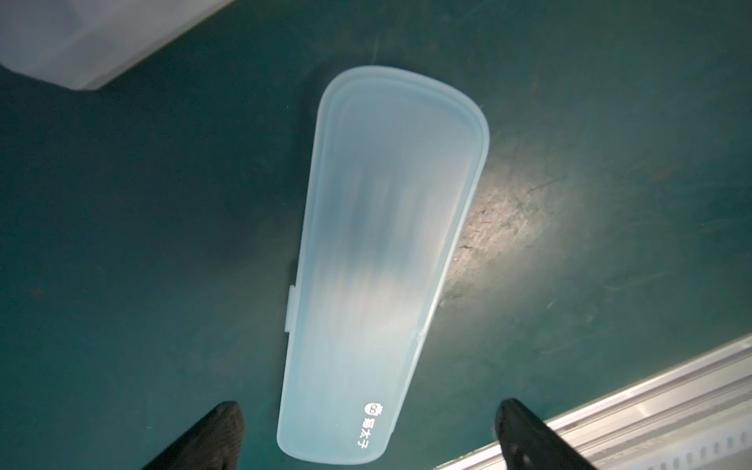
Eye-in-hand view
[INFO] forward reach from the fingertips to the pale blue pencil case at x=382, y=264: 5.5 cm
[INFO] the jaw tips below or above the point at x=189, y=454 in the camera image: Above
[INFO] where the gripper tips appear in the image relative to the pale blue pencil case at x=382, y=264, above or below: Below
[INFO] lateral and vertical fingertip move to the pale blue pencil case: Right 0.5 cm, then up 1.7 cm
